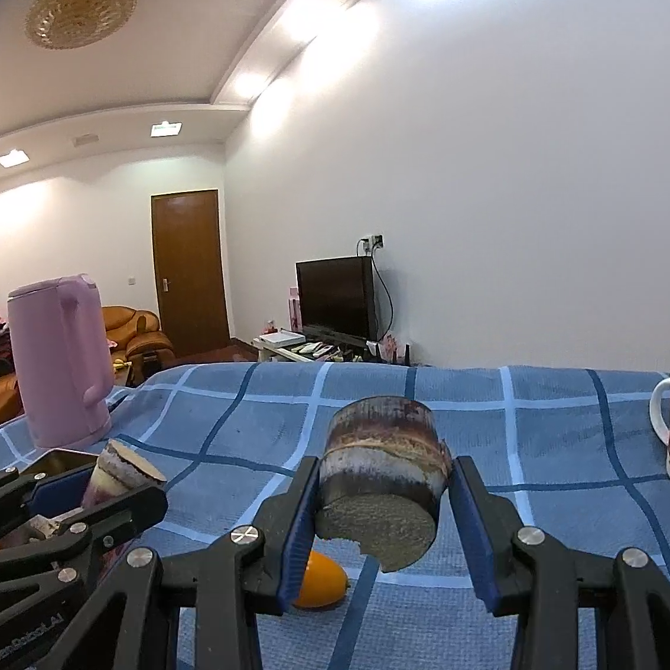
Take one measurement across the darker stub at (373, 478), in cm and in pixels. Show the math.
Physical size ~ 3.7 cm
Edges: (320, 467), (441, 494)
Apparent size = sqrt((441 - 320)**2 + (494 - 467)**2) = 124 px
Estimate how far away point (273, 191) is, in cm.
273.6
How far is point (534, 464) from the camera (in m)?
0.311
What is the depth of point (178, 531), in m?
0.235
